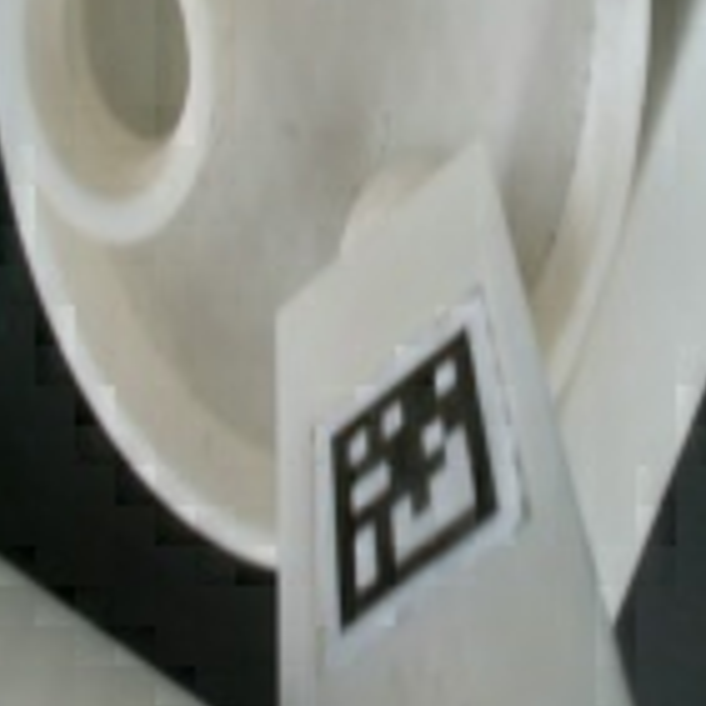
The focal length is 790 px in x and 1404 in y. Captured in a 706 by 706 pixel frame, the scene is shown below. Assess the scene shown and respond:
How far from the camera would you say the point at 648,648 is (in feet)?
0.562

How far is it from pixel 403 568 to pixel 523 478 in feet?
0.046

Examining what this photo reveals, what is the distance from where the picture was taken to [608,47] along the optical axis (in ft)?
0.409

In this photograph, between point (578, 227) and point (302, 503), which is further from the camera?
point (578, 227)

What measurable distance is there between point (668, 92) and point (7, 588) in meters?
0.138

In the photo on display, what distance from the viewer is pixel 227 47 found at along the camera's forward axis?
0.130m

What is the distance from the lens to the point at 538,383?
85 millimetres

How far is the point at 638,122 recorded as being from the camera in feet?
0.393

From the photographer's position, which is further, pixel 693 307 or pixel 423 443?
pixel 693 307

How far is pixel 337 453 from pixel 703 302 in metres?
0.066

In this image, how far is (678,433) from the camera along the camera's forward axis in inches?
5.09

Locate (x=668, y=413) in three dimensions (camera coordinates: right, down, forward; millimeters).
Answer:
(53, 6, 129)

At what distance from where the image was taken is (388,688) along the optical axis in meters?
0.077

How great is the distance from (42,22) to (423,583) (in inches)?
3.15

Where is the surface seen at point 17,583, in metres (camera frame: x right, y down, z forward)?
(-0.070, 0.027, 0.170)

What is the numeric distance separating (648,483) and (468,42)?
5.3cm

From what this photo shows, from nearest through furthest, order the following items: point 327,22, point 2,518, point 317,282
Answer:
point 317,282, point 327,22, point 2,518

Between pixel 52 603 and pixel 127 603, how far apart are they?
15mm

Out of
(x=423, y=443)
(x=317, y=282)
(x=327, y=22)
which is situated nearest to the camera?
(x=423, y=443)

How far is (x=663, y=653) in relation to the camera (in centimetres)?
17.1

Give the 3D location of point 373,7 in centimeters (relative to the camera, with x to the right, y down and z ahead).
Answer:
(0.4, -3.3, 13.7)

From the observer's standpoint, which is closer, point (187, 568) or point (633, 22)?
point (633, 22)

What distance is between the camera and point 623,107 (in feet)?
0.394
